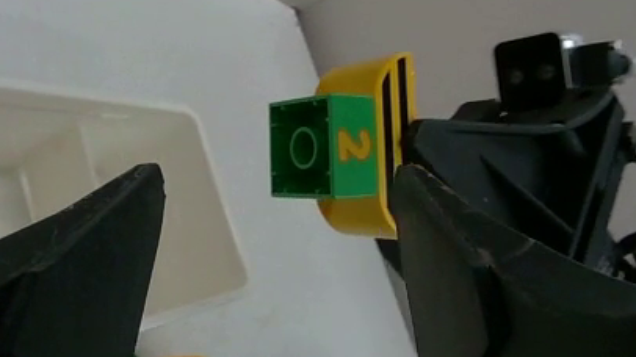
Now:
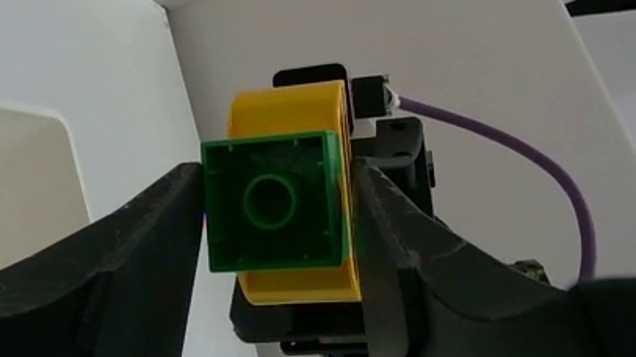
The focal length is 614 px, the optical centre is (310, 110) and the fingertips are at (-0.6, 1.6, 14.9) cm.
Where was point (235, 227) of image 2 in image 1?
[285, 166]
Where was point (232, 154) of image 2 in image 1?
[284, 112]
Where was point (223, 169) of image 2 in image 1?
[280, 123]
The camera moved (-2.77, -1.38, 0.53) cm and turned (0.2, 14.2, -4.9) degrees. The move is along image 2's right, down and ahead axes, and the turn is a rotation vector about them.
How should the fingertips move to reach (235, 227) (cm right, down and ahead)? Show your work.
Match in image 1: (285, 166)
Lens distortion: small
With the camera's turn undone = (285, 166) rotated by (-0.2, -14.2, 4.9) degrees = (123, 161)
Shift in x = 123 - 235 = -112 px
Pixels from centre = 123 - 310 = -187 px
Depth = (focal length * move right - pixels from centre * move ahead) / shift = (614 * (-2.77) - (-187) * 0.53) / (-112) = (-1700.78 - (-99.11)) / (-112) = -1601.67 / (-112) = 14.3 cm
Right of the camera = (x - centre x) * depth / focal length = (235 - 310) * 14.3 / 614 = -1.7 cm
Down from the camera = (y - centre y) * depth / focal length = (227 - 110) * 14.3 / 614 = 2.7 cm
Offset = (right, down, depth) - fingertips = (-1.7, 2.7, 14.3) - (-0.6, 1.6, 14.9) = (-1.1, 1.1, -0.6) cm
Is that point where the fingertips would close? yes
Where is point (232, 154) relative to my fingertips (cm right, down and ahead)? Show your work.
Match in image 1: (284, 112)
Lens distortion: small
With the camera's turn undone = (284, 112) rotated by (-0.2, -14.2, 4.9) degrees = (127, 105)
Shift in x = 127 - 232 = -105 px
Pixels from centre = 127 - 310 = -183 px
Depth = (focal length * move right - pixels from centre * move ahead) / shift = (614 * (-2.77) - (-183) * 0.53) / (-105) = (-1700.78 - (-96.99)) / (-105) = -1603.79 / (-105) = 15.3 cm
Right of the camera = (x - centre x) * depth / focal length = (232 - 310) * 15.3 / 614 = -1.9 cm
Down from the camera = (y - centre y) * depth / focal length = (154 - 110) * 15.3 / 614 = 1.1 cm
Offset = (right, down, depth) - fingertips = (-1.9, 1.1, 15.3) - (-0.6, 1.6, 14.9) = (-1.3, -0.5, 0.4) cm
Is that point where the fingertips would close? maybe
